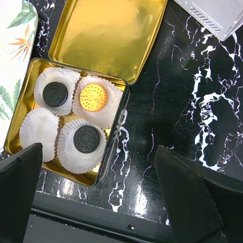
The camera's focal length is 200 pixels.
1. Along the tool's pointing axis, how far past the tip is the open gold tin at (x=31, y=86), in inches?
Along the tool axis, the open gold tin at (x=31, y=86) sits beyond the tool tip by 7.7 inches.
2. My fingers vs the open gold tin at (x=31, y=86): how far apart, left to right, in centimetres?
With respect to the gripper tips, the lateral displacement of the open gold tin at (x=31, y=86) is 11.6 centimetres to the left.
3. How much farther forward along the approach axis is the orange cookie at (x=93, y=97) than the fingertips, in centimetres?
The forward distance from the fingertips along the gripper's pointing direction to the orange cookie at (x=93, y=97) is 16.7 centimetres.
